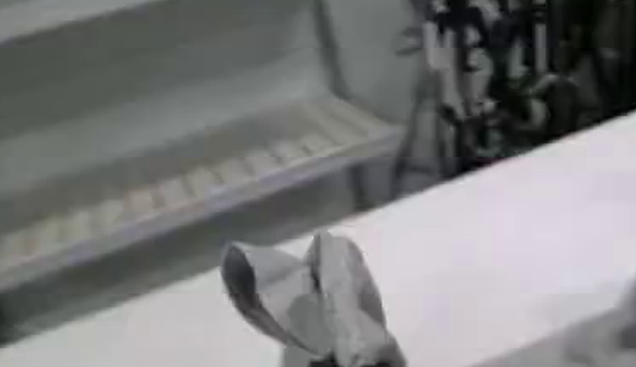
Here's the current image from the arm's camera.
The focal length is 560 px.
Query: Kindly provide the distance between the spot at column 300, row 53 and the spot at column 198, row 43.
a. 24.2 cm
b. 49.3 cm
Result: a
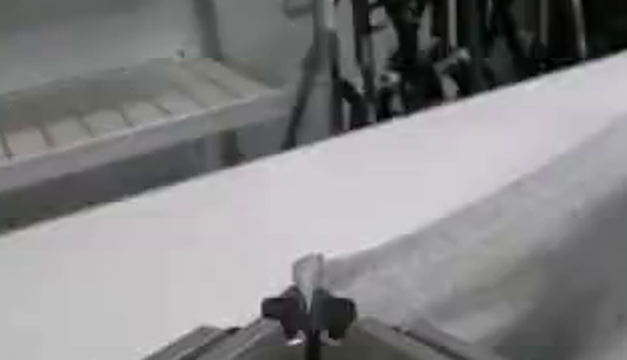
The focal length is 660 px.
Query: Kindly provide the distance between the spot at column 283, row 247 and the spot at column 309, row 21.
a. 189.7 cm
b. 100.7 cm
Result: b
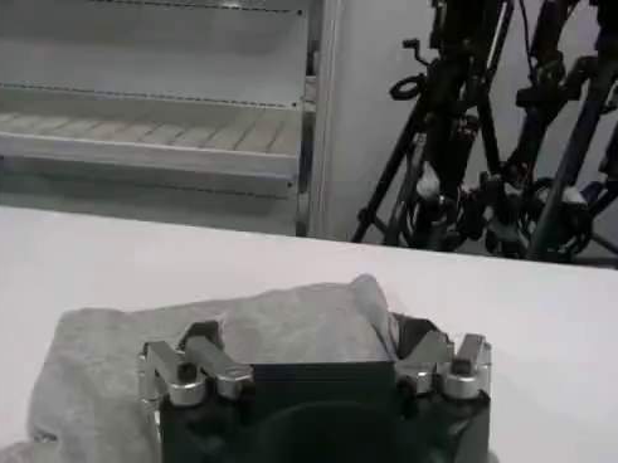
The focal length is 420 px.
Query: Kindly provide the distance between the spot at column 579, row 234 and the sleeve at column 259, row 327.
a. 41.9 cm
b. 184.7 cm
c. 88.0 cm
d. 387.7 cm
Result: c
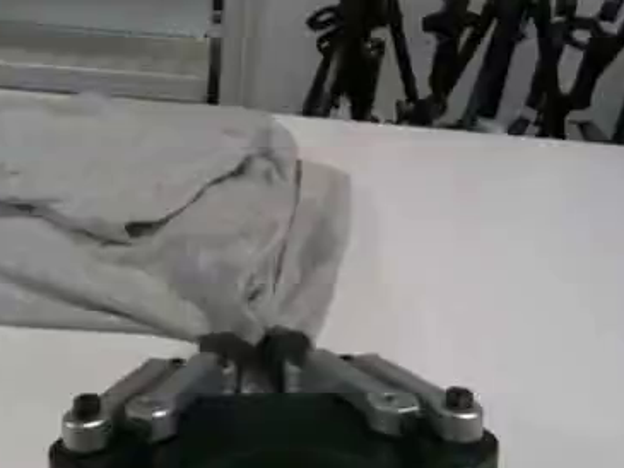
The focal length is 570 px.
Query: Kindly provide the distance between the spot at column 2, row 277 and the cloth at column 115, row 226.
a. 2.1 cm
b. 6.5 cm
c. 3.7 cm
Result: b
